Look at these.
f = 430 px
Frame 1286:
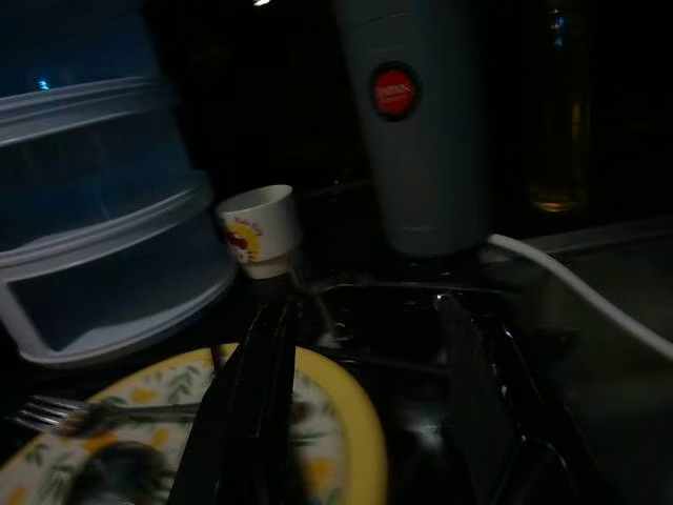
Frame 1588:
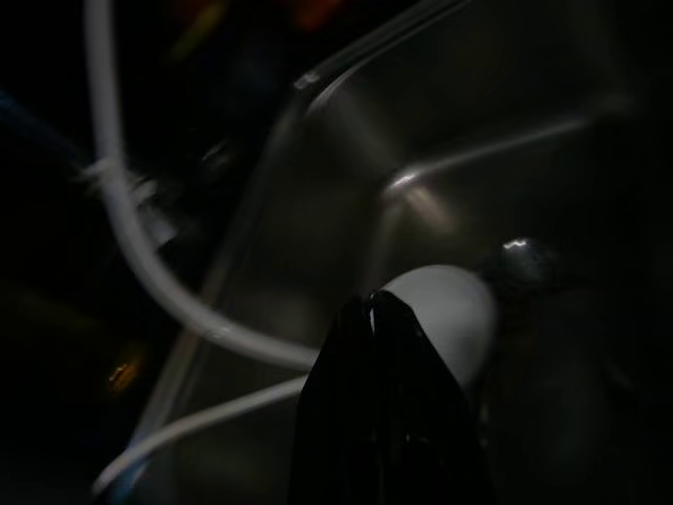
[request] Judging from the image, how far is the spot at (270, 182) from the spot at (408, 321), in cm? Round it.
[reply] roughly 40 centimeters
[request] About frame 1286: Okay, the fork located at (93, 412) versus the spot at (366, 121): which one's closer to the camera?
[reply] the fork located at (93, 412)
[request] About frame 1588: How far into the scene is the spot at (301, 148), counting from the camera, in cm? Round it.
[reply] roughly 50 centimeters
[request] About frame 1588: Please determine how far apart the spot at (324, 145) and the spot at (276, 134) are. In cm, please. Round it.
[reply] roughly 6 centimeters
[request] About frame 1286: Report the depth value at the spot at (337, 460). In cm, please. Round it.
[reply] roughly 19 centimeters
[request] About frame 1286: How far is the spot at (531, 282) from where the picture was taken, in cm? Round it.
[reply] roughly 38 centimeters
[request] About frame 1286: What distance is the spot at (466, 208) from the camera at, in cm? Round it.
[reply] roughly 39 centimeters
